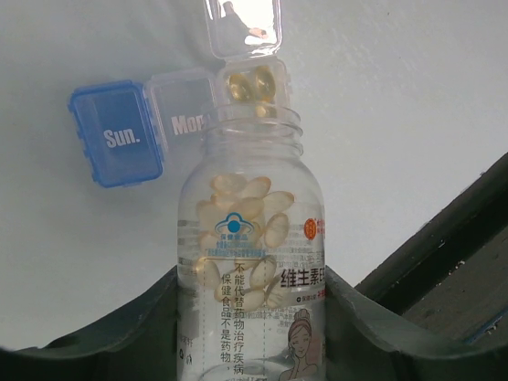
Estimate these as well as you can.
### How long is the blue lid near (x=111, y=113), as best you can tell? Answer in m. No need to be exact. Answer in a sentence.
The true length of the blue lid near (x=111, y=113), not its pixel size, is 0.04m.

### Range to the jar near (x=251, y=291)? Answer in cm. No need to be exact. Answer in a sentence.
The distance between the lens and the jar near (x=251, y=291) is 11cm.

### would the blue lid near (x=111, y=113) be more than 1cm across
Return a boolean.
True

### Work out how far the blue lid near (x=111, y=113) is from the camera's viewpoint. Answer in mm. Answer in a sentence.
From the viewpoint of this photo, the blue lid near (x=111, y=113) is 133mm away.

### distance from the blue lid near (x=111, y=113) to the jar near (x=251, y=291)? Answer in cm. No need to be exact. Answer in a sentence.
distance from the blue lid near (x=111, y=113) to the jar near (x=251, y=291) is roughly 9cm

